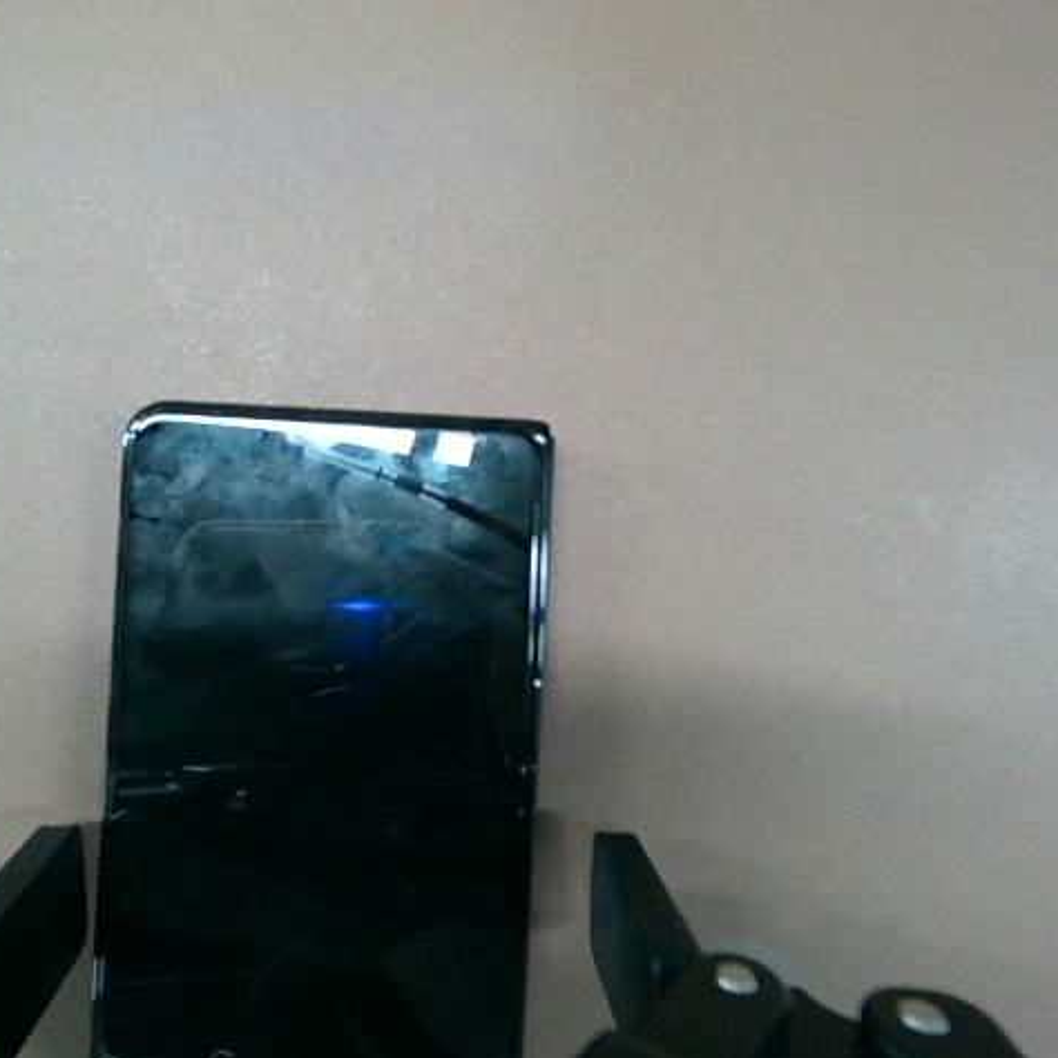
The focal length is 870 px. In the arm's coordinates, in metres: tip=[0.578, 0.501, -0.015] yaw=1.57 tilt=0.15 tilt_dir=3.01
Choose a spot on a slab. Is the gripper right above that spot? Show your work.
Slab: at (326, 762)
Going straight down, the gripper lands at: (345, 853)
Error right in the picture ~ -0.001 m
Error up in the picture ~ 0.022 m
Picture right, in the arm's axes = (cos(yaw), sin(yaw)) = (cos(1.57), sin(1.57)) = (0.001, 1.000)
Picture up, in the arm's axes = (-sin(yaw), cos(yaw)) = (-1.000, 0.001)
Move = error right * picture right + error up * picture up = -0.001 * (0.001, 1.000) + 0.022 * (-1.000, 0.001) = (-0.022, -0.001) m
Goal = tip + move = (0.578, 0.501) + (-0.022, -0.001) = (0.556, 0.500) m
Length of the move = sqrt((-0.022)**2 + (-0.001)**2) = 0.022 m
Lined up (within 0.02 m)? 0.022 >= 0.02, so no
